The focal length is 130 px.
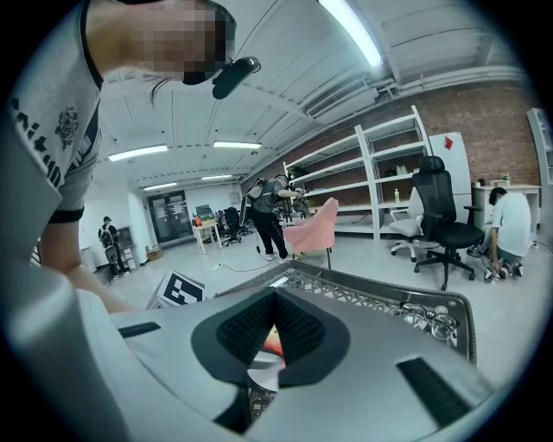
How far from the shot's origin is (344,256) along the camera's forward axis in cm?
160.4

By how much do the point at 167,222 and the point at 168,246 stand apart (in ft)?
3.252

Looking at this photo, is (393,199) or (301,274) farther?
(393,199)

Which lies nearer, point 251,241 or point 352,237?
point 352,237

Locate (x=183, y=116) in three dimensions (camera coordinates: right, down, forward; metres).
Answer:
(-1.538, -1.752, 1.555)

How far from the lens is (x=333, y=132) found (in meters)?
2.410

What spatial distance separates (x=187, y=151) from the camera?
105.40 inches

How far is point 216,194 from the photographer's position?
198.41 inches

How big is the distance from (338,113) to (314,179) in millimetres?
1551

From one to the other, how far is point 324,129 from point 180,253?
204.20 inches

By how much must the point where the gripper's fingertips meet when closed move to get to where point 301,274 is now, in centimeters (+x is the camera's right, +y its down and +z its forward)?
(10.2, 13.9, 34.9)

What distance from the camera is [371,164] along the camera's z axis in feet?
5.342

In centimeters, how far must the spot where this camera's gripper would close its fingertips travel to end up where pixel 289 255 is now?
207.5

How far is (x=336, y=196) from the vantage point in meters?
2.740

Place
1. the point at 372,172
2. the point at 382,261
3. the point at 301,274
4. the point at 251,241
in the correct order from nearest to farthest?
the point at 301,274 → the point at 382,261 → the point at 372,172 → the point at 251,241

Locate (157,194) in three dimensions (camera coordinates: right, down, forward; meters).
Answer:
(-4.888, -1.126, 4.266)

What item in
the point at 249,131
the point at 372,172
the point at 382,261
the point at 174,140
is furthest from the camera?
the point at 249,131

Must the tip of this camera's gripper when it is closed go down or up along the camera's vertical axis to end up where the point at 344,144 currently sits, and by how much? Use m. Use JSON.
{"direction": "up", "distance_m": 1.451}

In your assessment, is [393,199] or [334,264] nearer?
[334,264]

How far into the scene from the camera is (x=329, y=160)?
2666 millimetres

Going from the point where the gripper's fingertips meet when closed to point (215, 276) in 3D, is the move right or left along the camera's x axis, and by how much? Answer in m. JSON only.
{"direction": "left", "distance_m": 0.947}

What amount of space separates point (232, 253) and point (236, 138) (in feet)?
8.977

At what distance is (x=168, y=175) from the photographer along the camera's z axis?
359.1cm

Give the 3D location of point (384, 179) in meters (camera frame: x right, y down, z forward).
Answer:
(1.592, -0.625, 1.537)

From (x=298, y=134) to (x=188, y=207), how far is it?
4.737 m

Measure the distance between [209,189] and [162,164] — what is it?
2.233 meters

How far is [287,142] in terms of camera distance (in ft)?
11.285
